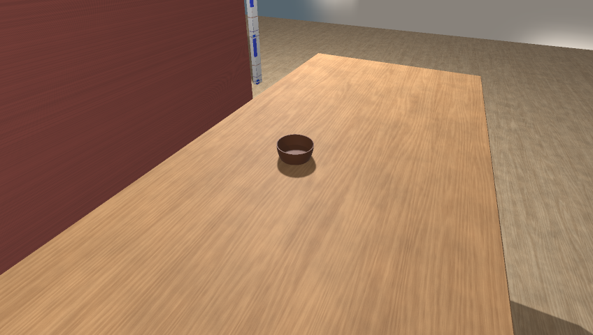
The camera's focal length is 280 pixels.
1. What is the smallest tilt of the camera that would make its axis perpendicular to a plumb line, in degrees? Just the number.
38
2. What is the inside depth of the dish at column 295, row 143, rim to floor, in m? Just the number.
0.021
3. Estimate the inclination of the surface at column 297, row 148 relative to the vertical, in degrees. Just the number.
88
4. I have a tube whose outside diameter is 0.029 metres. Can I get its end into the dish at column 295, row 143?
Yes.
